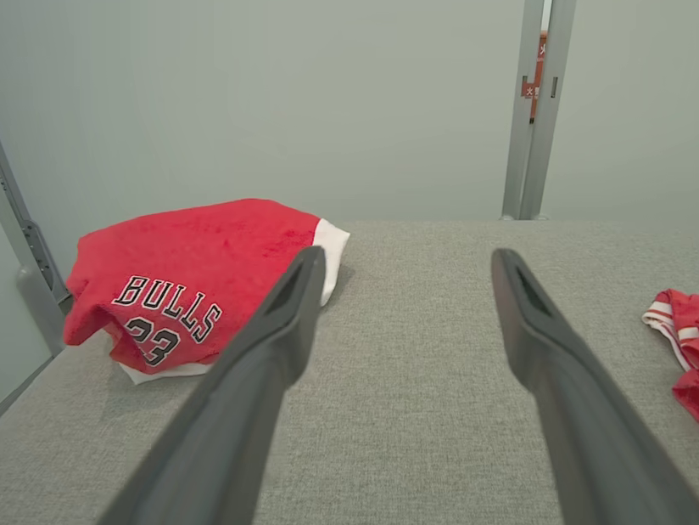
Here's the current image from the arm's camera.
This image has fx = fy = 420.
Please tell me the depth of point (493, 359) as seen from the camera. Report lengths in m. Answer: 0.284 m
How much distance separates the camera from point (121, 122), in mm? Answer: 783 mm
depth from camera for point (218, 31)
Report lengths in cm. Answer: 68.3 cm
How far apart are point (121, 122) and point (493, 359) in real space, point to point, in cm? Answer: 78.9 cm
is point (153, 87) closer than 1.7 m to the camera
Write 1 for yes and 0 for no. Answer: 1
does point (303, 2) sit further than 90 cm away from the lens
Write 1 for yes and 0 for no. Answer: 0
